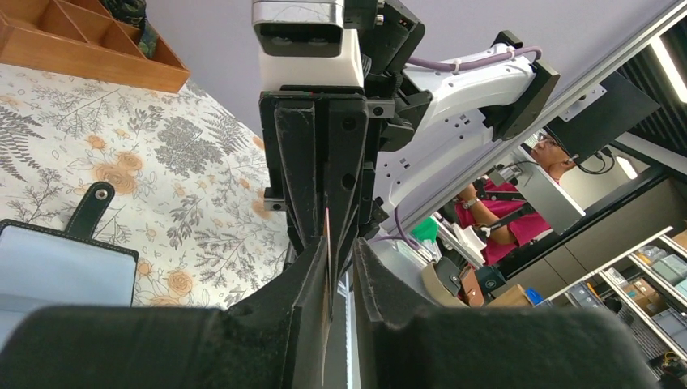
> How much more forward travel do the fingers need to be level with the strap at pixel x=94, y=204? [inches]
~4.7in.
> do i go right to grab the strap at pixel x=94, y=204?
No.
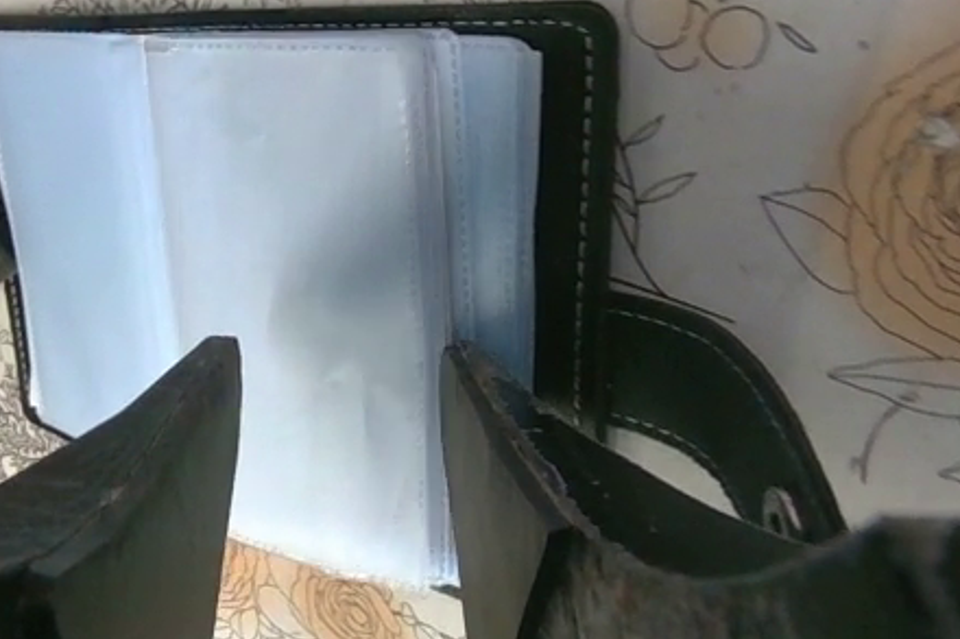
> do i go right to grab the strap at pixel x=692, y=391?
Yes.
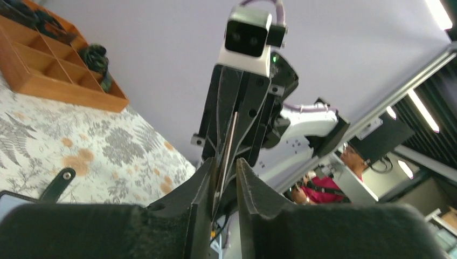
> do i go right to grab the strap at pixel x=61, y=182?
No.
